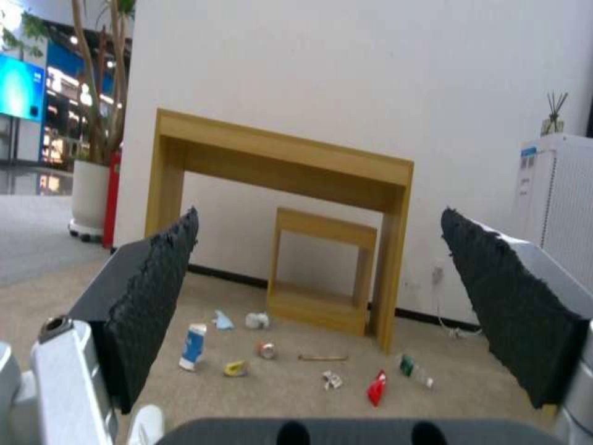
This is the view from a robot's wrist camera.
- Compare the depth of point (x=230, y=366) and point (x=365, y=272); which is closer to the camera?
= point (x=230, y=366)
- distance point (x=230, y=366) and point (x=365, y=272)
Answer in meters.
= 0.94
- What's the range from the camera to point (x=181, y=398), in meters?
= 0.95
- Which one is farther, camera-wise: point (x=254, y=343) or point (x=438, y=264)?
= point (x=438, y=264)
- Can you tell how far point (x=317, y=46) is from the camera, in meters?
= 2.11
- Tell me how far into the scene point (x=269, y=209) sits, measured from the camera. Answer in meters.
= 2.19
